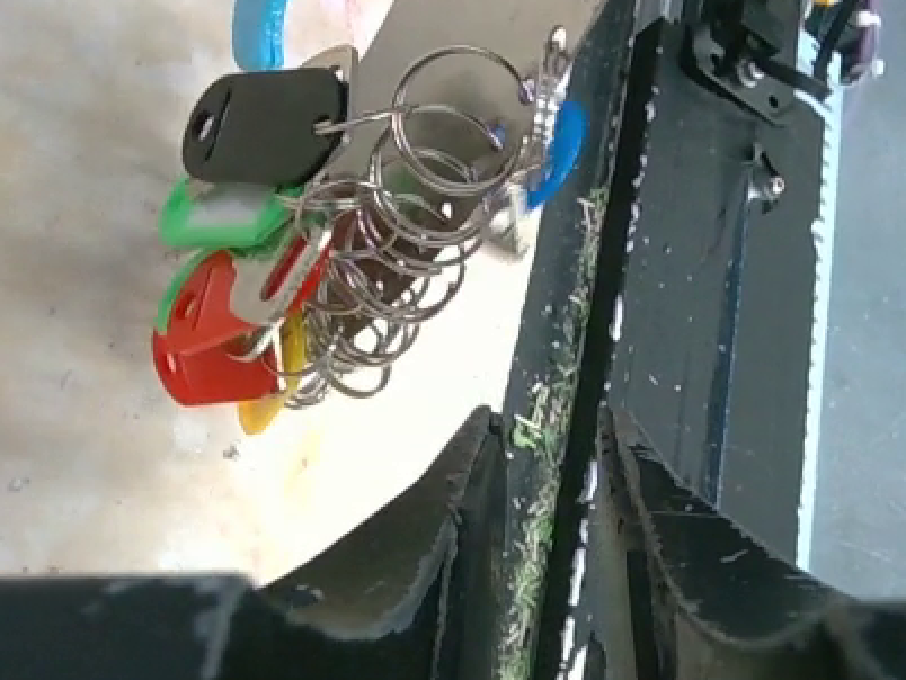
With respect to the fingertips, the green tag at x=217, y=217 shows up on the left side of the frame.
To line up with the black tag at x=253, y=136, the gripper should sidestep left.
